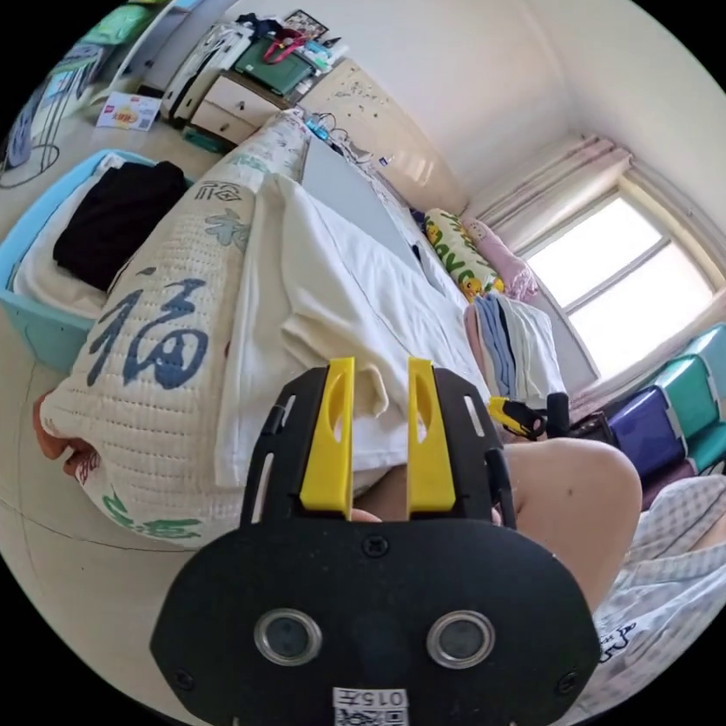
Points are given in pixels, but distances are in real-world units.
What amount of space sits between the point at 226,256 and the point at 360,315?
0.142 meters

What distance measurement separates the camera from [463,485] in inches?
2.47

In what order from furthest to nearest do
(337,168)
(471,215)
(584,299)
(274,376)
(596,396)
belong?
1. (471,215)
2. (584,299)
3. (596,396)
4. (337,168)
5. (274,376)

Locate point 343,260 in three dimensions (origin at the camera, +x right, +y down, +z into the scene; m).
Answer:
(-0.025, -0.123, 0.277)

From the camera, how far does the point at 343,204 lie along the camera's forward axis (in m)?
0.529

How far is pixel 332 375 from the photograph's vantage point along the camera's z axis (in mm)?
108

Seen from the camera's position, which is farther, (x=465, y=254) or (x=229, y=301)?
(x=465, y=254)

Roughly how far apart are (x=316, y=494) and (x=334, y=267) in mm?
201

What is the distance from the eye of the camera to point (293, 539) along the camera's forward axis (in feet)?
0.159

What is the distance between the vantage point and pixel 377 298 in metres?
0.298

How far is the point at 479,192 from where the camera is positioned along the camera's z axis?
6.958 ft

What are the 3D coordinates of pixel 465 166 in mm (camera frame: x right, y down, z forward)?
(1030, -2029, 1869)

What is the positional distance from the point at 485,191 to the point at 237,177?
2.825 m

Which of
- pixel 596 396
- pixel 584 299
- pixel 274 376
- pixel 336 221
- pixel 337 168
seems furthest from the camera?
pixel 584 299

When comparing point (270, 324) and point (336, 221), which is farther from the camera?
point (336, 221)

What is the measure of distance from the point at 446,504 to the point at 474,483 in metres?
0.011

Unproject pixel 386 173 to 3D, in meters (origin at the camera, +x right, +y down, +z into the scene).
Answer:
(0.184, -1.734, 1.822)

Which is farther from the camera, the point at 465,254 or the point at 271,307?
the point at 465,254

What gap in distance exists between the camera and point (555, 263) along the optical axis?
5.699ft

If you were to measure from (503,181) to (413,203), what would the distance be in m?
1.048

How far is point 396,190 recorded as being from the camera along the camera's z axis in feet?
6.438

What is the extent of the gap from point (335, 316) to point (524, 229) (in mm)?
2463

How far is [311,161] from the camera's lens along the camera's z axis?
0.583m
